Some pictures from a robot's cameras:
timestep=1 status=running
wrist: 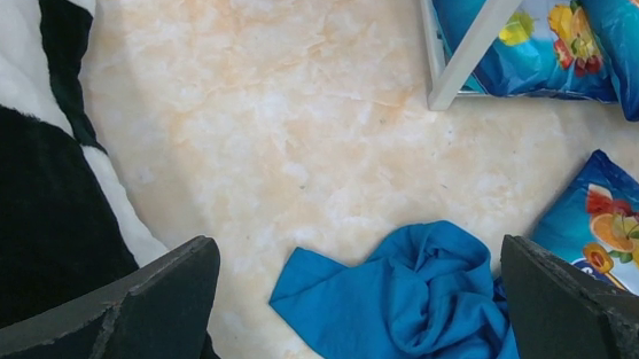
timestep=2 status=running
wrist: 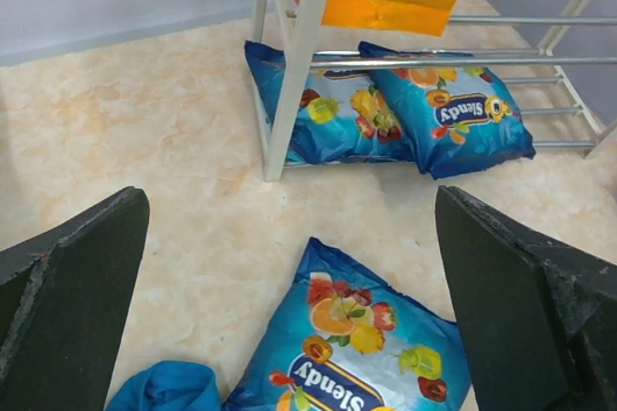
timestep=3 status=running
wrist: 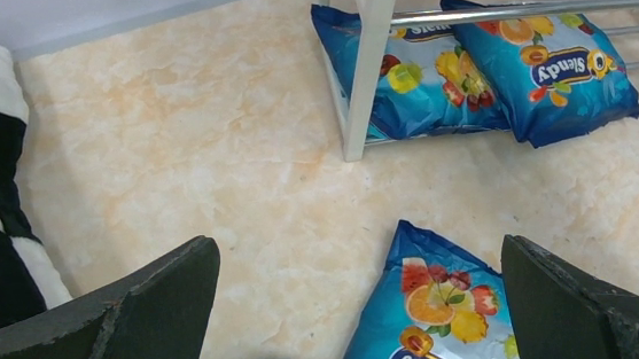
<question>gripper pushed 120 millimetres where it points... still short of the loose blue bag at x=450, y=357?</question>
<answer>No.</answer>
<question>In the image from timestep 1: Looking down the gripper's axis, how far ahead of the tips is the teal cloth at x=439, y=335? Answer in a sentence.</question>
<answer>The forward distance from the fingertips along the approach axis to the teal cloth at x=439, y=335 is 69 millimetres.</answer>
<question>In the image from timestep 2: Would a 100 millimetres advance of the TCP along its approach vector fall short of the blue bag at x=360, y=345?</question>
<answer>No.</answer>
